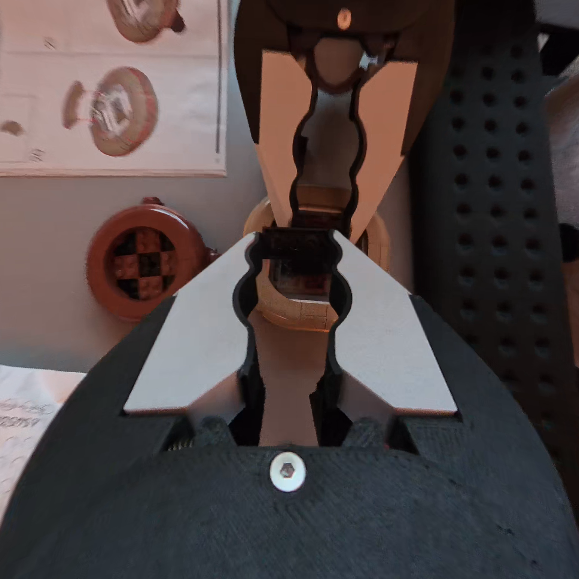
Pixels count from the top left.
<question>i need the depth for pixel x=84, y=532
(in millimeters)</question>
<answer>Approx. 48 millimetres</answer>
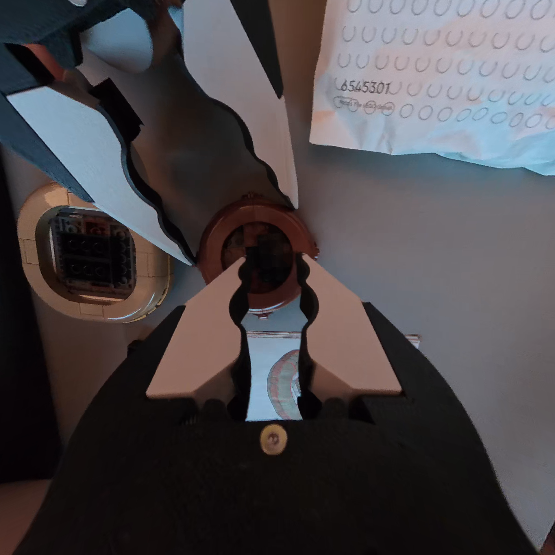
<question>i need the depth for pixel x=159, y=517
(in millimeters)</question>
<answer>Approx. 40 millimetres</answer>
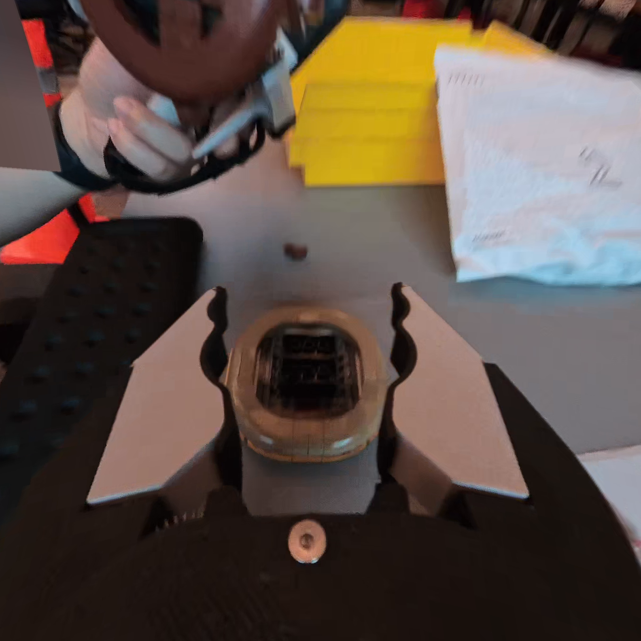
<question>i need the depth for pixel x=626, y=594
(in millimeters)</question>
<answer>Approx. 50 millimetres</answer>
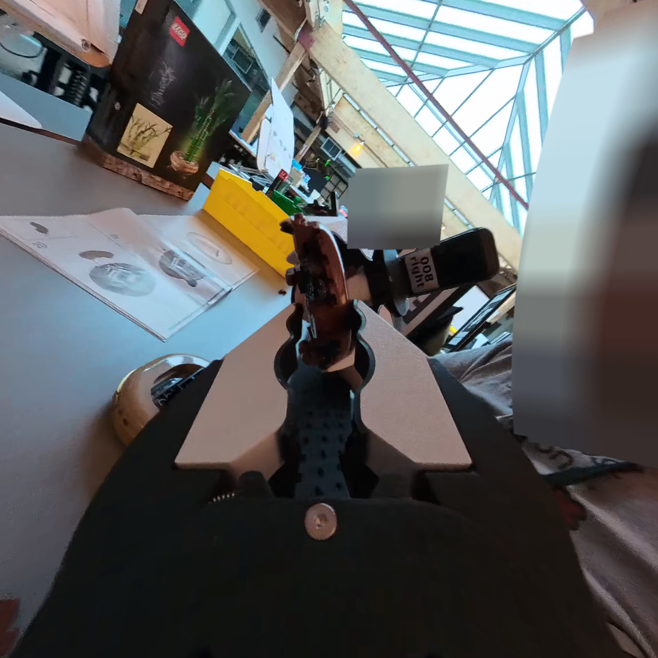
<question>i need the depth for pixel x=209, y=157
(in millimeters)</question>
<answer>Approx. 596 millimetres</answer>
